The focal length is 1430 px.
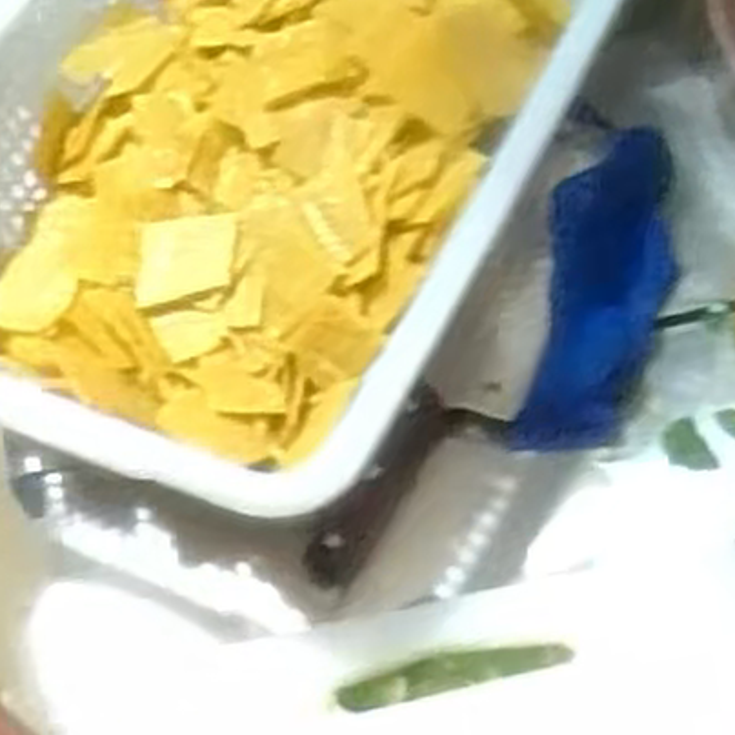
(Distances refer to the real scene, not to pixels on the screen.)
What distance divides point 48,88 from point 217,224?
167 millimetres

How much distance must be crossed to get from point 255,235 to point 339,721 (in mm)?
232

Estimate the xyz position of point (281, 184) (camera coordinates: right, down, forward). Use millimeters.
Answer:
(-41, -87, 693)

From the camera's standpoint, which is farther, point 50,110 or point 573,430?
point 50,110

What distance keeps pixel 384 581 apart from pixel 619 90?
1.096ft

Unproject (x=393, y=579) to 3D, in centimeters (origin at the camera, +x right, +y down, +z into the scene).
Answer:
(1.2, 10.0, 66.8)

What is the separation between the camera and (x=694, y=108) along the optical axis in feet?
2.712

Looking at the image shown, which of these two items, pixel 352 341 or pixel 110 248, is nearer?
pixel 352 341

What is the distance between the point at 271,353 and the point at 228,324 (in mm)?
27

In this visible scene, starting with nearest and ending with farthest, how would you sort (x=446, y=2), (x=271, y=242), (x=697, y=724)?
(x=697, y=724) < (x=271, y=242) < (x=446, y=2)

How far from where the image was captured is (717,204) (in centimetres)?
77.9

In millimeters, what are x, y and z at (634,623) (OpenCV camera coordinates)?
(119, 114, 629)

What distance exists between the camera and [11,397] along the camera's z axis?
0.607 m

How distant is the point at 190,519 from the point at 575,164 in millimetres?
279

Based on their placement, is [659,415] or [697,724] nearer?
[697,724]

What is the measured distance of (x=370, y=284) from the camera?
66.6 cm

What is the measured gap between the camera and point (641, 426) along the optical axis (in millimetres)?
712

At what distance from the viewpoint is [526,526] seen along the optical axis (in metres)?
0.678

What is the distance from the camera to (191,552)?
69.9 cm

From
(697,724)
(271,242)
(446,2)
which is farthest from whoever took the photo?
(446,2)

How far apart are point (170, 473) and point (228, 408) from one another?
0.086 meters

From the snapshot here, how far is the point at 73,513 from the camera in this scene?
72.7cm

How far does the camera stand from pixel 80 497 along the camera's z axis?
72.6cm
